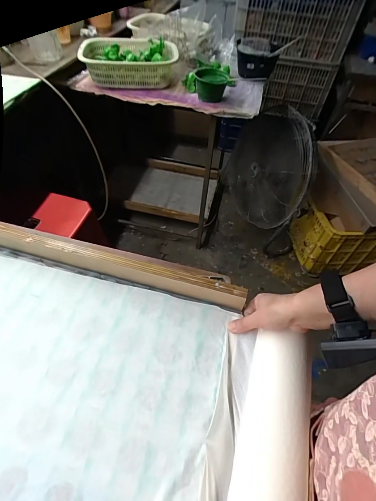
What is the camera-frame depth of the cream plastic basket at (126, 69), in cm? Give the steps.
Opposite edges: (76, 55), (178, 59)
True span across the view ≈ 33.6 cm
Span in the image = √((178 − 76)² + (59 − 55)²) = 102 px
Focal length ≈ 290 px
Distance = focal length × true span ÷ span in the image = 290 × 33.6 ÷ 102 = 95.5 cm
